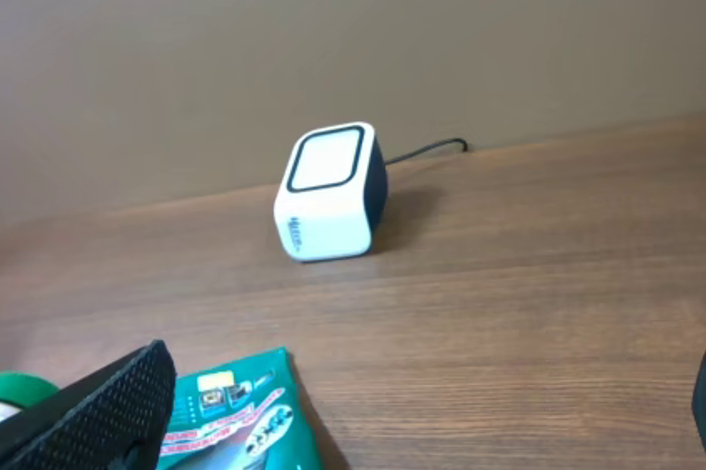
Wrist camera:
Looking at the wrist feed, should the fingers be moved up or down to point at the small jar?
down

I need to know whether the white barcode scanner is less than 31 cm from the hand's fingertips.
no

What's the range from the camera to the small jar in cm? Roughly is fine.
34

Sideways, where's the small jar compared to the fingertips in cm? Roughly is fine. Positive means right.
-27

